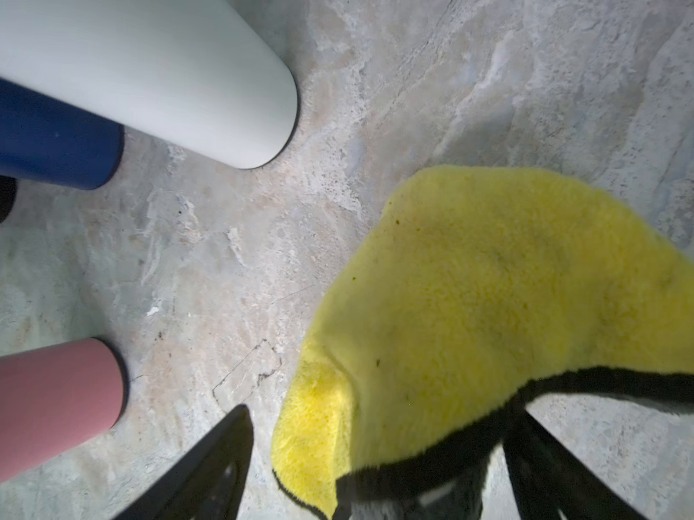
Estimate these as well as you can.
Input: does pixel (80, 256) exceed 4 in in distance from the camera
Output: yes
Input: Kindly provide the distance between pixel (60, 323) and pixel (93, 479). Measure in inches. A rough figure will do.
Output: 4
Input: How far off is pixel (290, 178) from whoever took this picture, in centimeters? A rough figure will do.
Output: 17
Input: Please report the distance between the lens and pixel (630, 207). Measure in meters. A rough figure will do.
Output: 0.12
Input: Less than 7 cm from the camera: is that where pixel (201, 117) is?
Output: no
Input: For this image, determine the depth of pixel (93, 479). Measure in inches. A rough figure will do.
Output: 9
